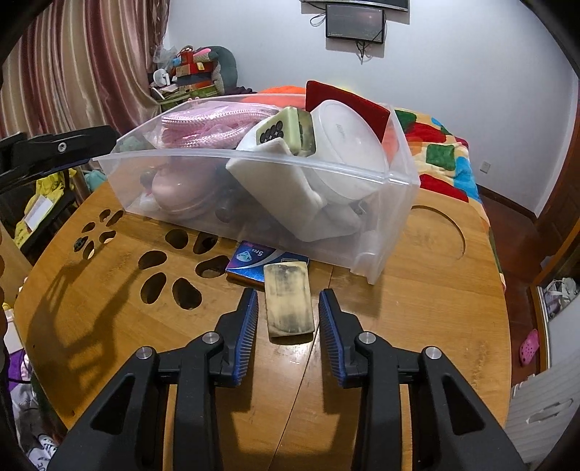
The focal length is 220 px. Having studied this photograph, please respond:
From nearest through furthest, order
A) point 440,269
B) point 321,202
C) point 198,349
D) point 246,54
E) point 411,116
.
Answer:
point 198,349, point 321,202, point 440,269, point 411,116, point 246,54

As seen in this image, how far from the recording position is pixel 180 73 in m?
1.239

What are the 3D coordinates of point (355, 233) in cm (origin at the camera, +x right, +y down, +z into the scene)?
(3.7, -0.4, 11.4)

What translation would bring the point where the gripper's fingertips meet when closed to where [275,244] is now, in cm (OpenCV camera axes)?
(-0.8, -3.4, 1.7)

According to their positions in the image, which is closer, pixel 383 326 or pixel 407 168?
pixel 407 168

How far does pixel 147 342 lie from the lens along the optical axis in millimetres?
110

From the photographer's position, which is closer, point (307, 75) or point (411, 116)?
point (411, 116)

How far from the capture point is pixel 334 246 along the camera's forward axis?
5.05 inches

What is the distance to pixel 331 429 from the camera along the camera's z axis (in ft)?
0.264

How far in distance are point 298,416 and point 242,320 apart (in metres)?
0.060

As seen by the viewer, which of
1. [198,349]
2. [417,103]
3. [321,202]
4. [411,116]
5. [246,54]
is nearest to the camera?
[198,349]

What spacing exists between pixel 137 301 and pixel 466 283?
24.7 centimetres

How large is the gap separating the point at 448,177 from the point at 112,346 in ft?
2.393

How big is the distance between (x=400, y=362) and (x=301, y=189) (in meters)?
0.086

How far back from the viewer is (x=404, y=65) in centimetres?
103.0

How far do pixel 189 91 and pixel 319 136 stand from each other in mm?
1761

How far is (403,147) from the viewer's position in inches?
3.99

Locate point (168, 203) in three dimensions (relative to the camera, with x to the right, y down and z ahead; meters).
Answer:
(-0.093, -0.030, 0.158)

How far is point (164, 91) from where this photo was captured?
1.339m

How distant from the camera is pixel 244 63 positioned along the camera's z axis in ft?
4.554

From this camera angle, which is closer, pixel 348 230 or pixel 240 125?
pixel 348 230

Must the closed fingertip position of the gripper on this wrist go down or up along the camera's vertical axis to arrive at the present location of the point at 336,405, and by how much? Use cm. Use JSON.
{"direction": "down", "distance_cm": 4.8}

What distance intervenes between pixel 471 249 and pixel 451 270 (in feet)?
0.144

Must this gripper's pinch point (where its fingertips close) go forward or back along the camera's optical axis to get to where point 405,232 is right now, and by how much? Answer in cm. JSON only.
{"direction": "forward", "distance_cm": 4.0}

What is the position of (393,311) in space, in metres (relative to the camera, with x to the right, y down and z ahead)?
(0.068, 0.045, 0.124)

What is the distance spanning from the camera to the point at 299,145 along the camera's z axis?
100 mm

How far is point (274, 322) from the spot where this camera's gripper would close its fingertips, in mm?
21
